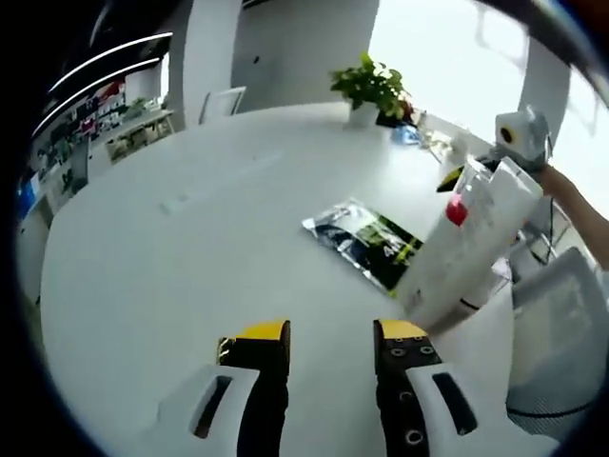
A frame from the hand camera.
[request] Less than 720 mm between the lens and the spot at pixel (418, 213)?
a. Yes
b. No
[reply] a.
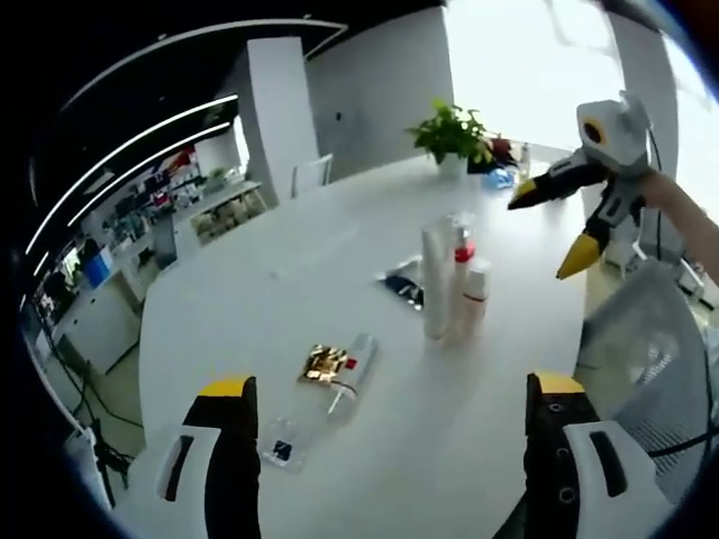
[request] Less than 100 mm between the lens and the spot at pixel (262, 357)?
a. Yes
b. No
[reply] b.
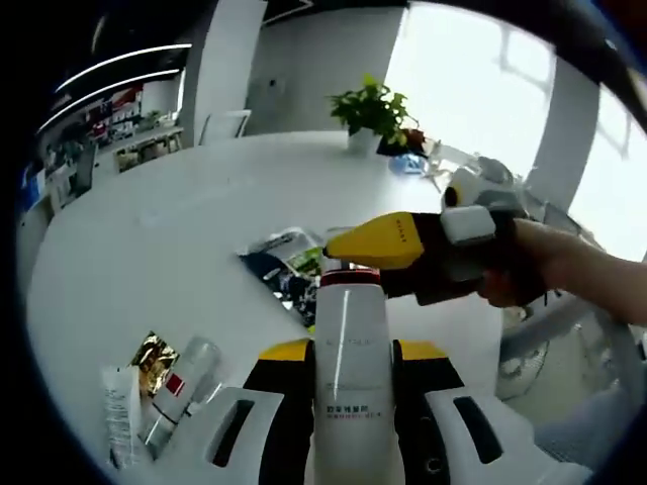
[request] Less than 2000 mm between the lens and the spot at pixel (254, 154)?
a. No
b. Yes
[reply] b.
